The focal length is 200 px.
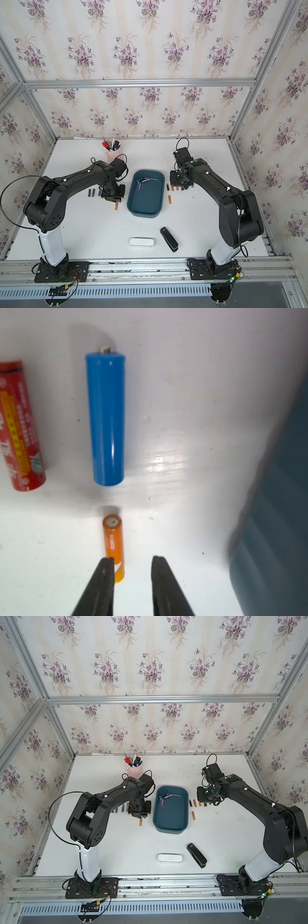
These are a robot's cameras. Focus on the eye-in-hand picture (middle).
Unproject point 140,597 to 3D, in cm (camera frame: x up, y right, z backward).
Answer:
(-9.3, -1.1, -15.4)

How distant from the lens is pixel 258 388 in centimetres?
8.8

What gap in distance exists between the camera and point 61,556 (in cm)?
11.9

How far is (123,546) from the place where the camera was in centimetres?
11.9

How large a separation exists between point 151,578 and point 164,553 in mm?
35

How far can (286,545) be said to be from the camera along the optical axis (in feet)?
0.30

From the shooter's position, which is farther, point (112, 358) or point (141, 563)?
point (141, 563)

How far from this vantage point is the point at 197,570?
148 mm

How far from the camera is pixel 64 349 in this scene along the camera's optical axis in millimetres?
68

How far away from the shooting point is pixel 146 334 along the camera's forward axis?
0.231 ft

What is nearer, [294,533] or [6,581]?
[294,533]

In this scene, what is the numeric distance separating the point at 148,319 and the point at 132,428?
39 mm

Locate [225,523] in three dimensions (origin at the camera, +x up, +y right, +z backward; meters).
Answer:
(-0.034, 0.042, -0.129)

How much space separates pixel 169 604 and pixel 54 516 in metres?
0.07

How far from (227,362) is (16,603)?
18.3 cm

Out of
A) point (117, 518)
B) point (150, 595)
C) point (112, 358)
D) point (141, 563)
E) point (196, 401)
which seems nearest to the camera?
point (112, 358)

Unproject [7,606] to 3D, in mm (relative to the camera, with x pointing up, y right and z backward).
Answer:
(-92, -100, -133)

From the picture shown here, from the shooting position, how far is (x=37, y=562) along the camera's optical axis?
0.12m

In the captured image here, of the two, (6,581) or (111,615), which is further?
(6,581)

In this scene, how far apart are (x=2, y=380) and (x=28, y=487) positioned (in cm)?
4.0

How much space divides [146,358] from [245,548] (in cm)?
10.7

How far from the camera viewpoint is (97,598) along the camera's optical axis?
2.73 inches

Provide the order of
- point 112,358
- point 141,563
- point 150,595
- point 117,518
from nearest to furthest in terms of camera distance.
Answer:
point 112,358, point 117,518, point 141,563, point 150,595
